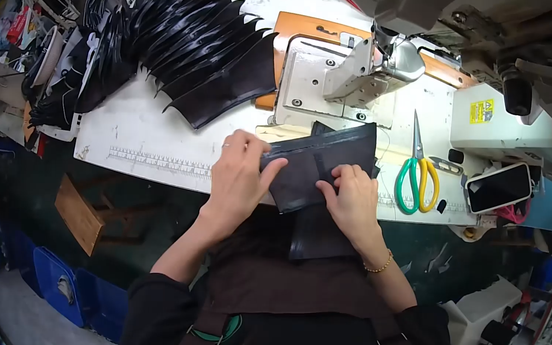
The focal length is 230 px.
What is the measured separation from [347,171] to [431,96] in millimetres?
257

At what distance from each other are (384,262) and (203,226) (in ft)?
0.835

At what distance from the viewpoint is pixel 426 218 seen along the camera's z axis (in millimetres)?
367

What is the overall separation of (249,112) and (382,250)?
0.986 ft

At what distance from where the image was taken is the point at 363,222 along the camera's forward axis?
281mm

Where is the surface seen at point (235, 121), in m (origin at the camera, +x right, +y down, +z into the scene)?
(-0.070, -0.086, 0.373)

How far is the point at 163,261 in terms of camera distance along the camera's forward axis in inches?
11.46

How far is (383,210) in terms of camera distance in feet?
1.212

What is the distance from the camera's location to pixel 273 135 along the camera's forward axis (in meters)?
0.371

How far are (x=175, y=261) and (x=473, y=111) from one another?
561 mm

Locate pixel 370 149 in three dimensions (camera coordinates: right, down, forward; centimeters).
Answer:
(15.6, -3.7, 35.0)

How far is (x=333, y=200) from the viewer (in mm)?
315

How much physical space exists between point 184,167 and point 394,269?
14.99 inches

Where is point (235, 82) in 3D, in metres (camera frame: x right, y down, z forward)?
(-0.069, -0.147, 0.349)

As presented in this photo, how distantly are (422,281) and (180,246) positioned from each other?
59.11 inches

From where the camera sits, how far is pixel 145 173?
0.362 metres

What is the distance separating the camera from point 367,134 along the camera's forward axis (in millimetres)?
357

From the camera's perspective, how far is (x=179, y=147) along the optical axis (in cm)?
36.8
